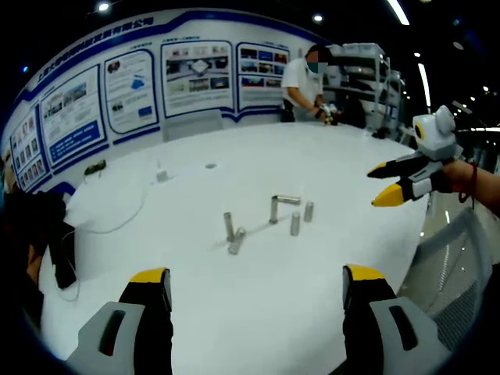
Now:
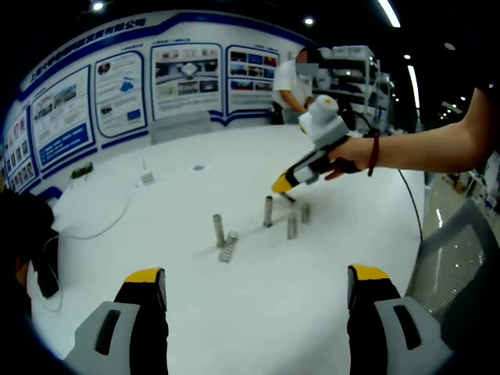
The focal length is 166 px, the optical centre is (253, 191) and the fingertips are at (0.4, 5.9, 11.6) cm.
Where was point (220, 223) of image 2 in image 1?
[230, 220]
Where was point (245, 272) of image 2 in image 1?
[251, 264]
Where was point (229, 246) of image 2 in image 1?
[238, 241]
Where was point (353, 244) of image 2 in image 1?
[352, 241]
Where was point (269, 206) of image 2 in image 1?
[275, 205]
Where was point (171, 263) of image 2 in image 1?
[182, 257]
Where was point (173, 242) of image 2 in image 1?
[186, 237]
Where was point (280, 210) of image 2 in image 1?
[285, 208]
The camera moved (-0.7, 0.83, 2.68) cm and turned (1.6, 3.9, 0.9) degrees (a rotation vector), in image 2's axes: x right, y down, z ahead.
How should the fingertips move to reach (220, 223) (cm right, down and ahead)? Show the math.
In image 1: (230, 220)
Lens distortion: small
Without the rotation = (230, 220) rotated by (-1.6, -3.9, -0.9) degrees = (219, 226)
Shift in y = 226 − 223 = 3 px, too small to triangulate
Depth ≈ 22.4 cm
Right of the camera ≈ -4.6 cm
Down from the camera ≈ 4.5 cm
Offset = (right, down, depth) − fingertips = (-4.6, 4.5, 22.4) − (0.4, 5.9, 11.6) = (-5.0, -1.4, 10.8) cm
Would closing now pinch that exact spot? no
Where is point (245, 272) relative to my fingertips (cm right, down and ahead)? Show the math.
In image 1: (251, 264)
Lens distortion: small
Without the rotation = (251, 264) rotated by (-1.6, -3.9, -0.9) degrees = (241, 270)
Shift in x = 241 − 245 = -4 px, too small to triangulate
Depth ≈ 20.8 cm
Right of the camera ≈ -1.1 cm
Down from the camera ≈ 11.0 cm
Offset = (right, down, depth) − fingertips = (-1.1, 11.0, 20.8) − (0.4, 5.9, 11.6) = (-1.5, 5.1, 9.2) cm
Would closing now pinch that exact spot? no
